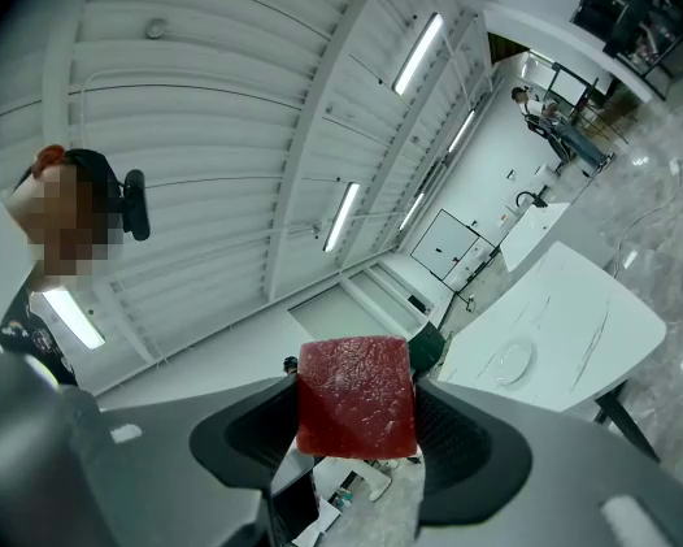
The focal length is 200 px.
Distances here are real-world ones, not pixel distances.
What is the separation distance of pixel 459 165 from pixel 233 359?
6.307 metres

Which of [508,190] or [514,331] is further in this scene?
[508,190]

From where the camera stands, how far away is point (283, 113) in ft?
5.209

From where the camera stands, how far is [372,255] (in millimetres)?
5385

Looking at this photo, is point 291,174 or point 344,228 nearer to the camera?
point 291,174

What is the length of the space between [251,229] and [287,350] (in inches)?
75.75

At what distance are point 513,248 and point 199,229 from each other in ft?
10.866

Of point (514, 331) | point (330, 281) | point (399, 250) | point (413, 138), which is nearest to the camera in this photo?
point (514, 331)

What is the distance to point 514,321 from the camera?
52.7cm

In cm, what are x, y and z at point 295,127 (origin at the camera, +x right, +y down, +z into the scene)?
(-49.8, -150.5, 178.3)

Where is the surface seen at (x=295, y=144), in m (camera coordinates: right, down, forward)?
(-0.496, -1.339, 1.853)

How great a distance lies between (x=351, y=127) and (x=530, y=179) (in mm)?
4477

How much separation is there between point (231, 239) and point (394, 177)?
11.221 ft

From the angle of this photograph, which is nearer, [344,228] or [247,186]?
[247,186]

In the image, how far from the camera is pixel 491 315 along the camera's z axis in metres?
0.744

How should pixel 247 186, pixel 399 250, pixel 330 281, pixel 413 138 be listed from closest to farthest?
pixel 247 186
pixel 413 138
pixel 330 281
pixel 399 250

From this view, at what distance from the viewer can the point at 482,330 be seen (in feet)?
2.357

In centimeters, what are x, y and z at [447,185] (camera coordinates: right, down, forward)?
(274.9, -238.3, 454.4)

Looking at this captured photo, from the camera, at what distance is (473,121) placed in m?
3.474

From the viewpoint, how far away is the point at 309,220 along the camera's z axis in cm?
300.3

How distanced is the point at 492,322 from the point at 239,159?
227.0 cm

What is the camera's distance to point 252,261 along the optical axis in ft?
8.790

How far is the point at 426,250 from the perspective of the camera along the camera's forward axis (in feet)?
13.085
